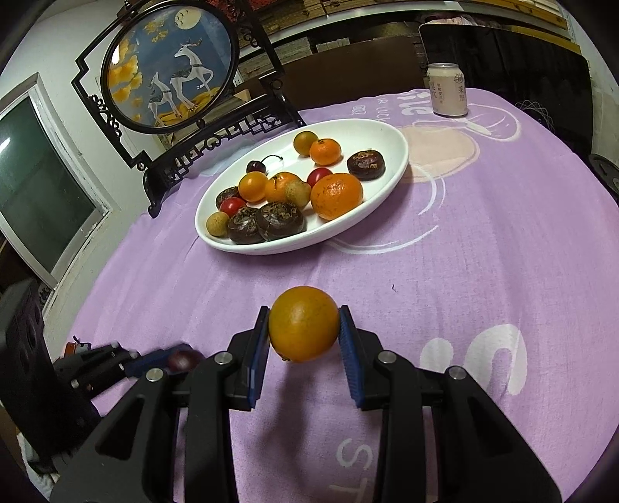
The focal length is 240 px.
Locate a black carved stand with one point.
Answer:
(170, 66)

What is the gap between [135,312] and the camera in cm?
24.3

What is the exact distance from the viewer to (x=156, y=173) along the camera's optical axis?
459 mm

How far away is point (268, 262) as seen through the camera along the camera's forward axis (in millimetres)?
213

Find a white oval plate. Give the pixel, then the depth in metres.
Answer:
[391, 136], 0.238 metres

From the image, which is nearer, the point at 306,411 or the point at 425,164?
the point at 306,411

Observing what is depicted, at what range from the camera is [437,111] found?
0.988 feet

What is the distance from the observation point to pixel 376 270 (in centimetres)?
16.8

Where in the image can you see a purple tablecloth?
[484, 252]

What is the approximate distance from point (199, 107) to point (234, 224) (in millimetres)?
357

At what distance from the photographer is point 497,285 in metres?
0.12

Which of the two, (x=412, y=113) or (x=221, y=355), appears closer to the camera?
(x=221, y=355)

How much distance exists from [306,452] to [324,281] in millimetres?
122

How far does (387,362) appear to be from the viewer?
0.07 m

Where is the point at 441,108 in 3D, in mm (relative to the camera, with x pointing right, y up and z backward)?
(219, 234, -288)

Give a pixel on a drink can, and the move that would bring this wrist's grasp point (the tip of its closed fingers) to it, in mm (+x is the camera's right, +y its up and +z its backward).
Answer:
[447, 90], offset (216, 287, -126)

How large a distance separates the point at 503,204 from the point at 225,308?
10.31 inches

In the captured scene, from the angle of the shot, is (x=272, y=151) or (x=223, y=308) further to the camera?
(x=272, y=151)

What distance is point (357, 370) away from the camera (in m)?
0.07

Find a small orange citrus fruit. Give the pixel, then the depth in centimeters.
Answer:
(304, 323), 9.8 centimeters

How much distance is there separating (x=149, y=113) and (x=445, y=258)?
558 mm

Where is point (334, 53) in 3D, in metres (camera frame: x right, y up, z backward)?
(0.121, 0.869, -0.765)
